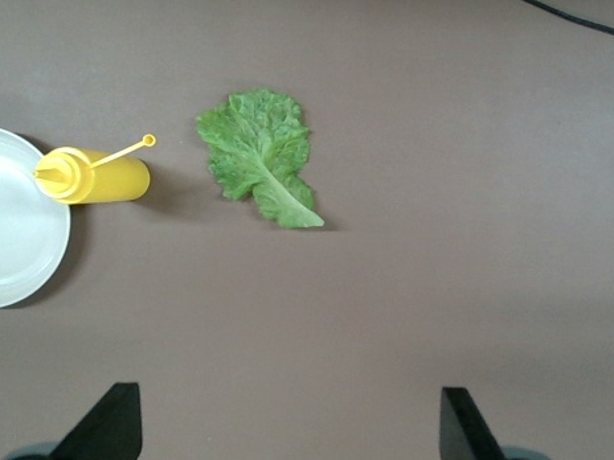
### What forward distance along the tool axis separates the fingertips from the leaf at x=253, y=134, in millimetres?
395

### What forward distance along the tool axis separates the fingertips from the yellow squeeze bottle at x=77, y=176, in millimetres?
261

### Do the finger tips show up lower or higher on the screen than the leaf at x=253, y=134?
Lower.

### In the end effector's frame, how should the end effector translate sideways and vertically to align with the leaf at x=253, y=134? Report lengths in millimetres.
66 to the left / 98 up

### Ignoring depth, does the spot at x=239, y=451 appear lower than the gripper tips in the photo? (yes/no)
Yes.

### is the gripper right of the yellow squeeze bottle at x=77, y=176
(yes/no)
Yes.

